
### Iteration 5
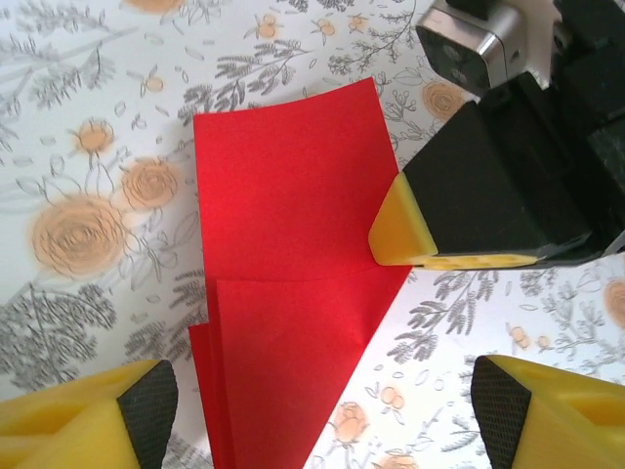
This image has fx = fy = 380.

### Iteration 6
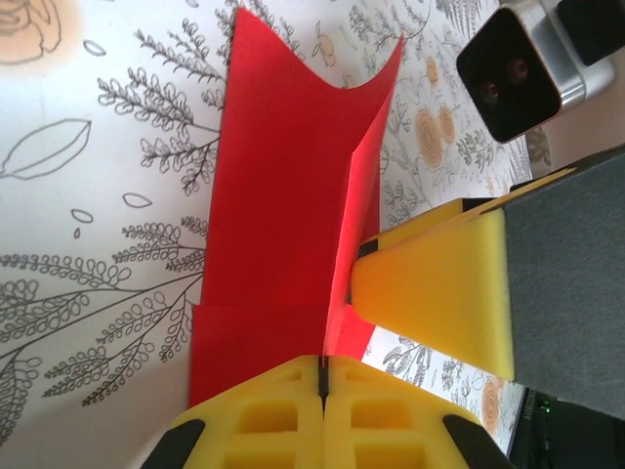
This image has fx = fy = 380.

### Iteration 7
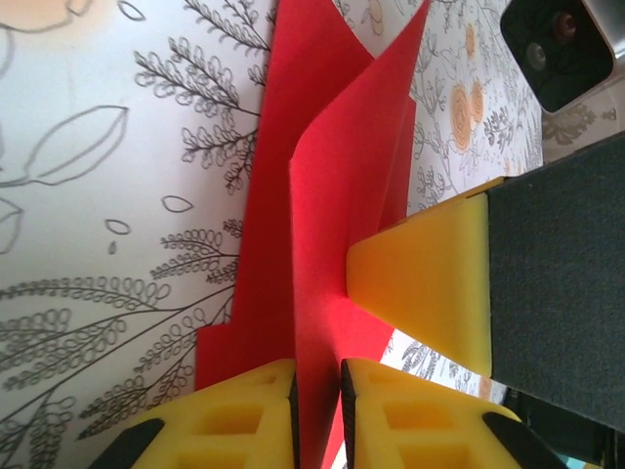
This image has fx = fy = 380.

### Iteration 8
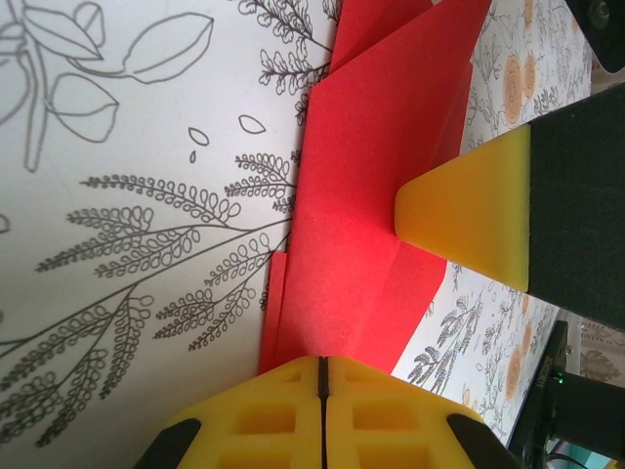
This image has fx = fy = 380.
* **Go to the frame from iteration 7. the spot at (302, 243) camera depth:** 9 cm
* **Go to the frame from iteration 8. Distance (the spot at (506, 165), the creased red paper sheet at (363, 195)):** 3 cm
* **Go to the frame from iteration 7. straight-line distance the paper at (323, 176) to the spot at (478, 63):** 22 cm
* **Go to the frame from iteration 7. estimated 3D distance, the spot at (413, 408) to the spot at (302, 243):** 4 cm
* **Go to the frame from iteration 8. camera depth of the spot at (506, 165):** 8 cm
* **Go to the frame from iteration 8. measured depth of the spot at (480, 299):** 21 cm
